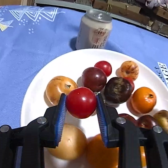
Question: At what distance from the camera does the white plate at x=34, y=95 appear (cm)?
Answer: It's roughly 14.8 cm from the lens.

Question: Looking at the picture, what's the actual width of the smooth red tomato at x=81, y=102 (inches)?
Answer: It's about 1.2 in across.

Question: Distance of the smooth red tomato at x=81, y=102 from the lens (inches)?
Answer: Depth: 4.2 in.

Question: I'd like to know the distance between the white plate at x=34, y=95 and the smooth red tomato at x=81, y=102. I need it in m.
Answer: roughly 0.074 m

